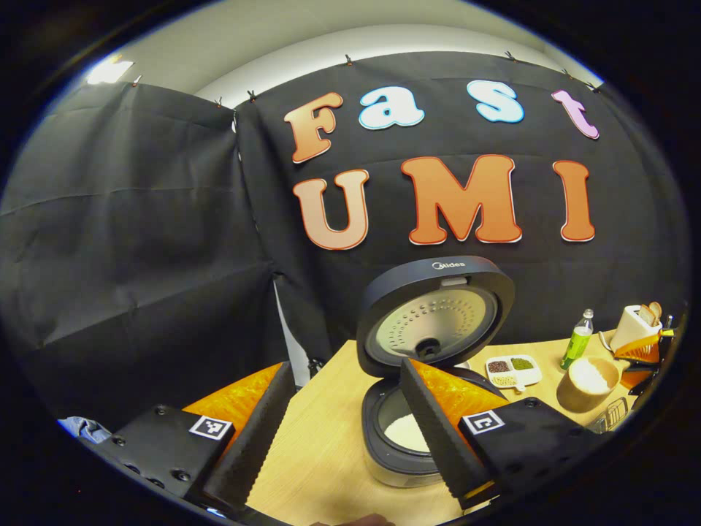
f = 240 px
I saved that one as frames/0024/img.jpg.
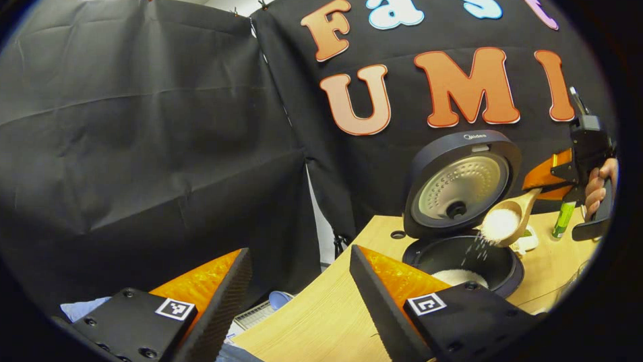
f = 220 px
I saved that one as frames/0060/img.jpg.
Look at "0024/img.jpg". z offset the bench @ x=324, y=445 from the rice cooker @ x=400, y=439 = 51 millimeters
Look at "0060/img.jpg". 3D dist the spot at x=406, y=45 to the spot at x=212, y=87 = 769 millimeters
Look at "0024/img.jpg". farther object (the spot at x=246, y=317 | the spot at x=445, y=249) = the spot at x=246, y=317
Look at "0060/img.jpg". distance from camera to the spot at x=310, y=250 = 1331 millimeters
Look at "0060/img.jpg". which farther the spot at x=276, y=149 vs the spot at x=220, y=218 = the spot at x=276, y=149
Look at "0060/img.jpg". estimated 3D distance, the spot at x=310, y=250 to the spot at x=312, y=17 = 1502 millimeters
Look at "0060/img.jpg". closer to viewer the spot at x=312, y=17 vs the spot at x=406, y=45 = the spot at x=406, y=45
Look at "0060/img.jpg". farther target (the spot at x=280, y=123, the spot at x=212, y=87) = the spot at x=280, y=123
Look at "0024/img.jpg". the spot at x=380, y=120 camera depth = 663 millimeters
